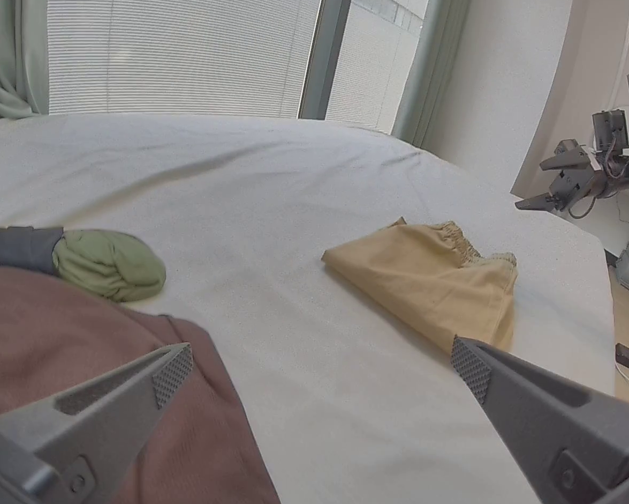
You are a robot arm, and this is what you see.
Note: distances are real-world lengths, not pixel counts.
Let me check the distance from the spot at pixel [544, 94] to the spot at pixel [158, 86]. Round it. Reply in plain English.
As the crow flies, the spot at pixel [544, 94] to the spot at pixel [158, 86] is 228 cm.
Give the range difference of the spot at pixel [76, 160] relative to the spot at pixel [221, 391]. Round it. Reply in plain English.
The distance from the camera to the spot at pixel [76, 160] exceeds that to the spot at pixel [221, 391] by 24 cm.
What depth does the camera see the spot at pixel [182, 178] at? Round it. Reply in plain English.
From where the picture was taken, the spot at pixel [182, 178] is about 50 cm away.
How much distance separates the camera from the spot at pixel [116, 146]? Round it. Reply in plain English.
The spot at pixel [116, 146] is at a depth of 56 cm.
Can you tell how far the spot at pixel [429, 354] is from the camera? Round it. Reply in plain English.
Measured from the camera, the spot at pixel [429, 354] is 30 cm away.
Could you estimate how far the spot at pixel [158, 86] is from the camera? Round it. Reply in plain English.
Along the camera's viewing axis, the spot at pixel [158, 86] is 95 cm out.
